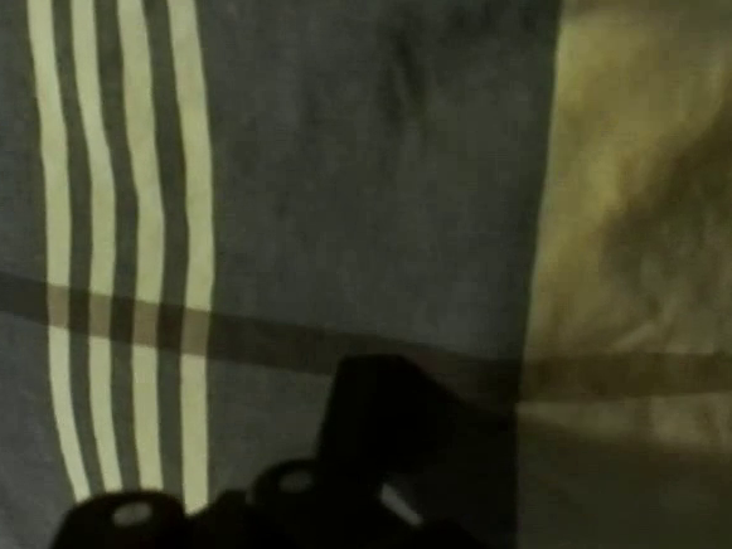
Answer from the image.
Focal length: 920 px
estimated depth of the spot at (498, 511) - 0.154 metres.
estimated depth of the spot at (420, 91) - 0.142 metres.
estimated depth of the spot at (155, 127) - 0.164 metres.
